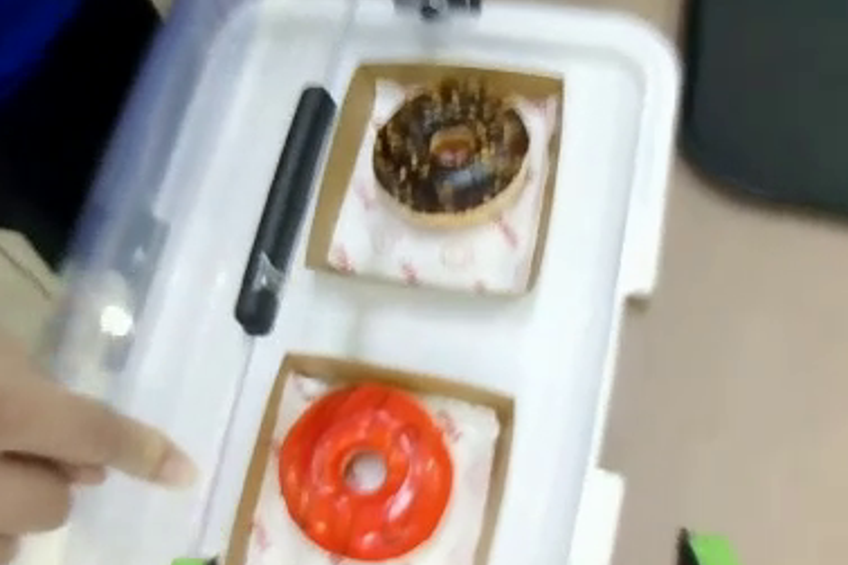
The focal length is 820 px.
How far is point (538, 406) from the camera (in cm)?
43.3
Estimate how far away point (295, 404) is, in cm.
44.3
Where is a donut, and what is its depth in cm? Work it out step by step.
Pixel: (379, 521)
Edge pixels: (365, 383), (365, 561)
Span in the image = 561 - 383 = 178 px
True span ~ 9.1 cm
Depth = focal length * true span / span in the image = 820 * 9.1 / 178 = 41.9 cm
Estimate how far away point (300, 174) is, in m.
0.276
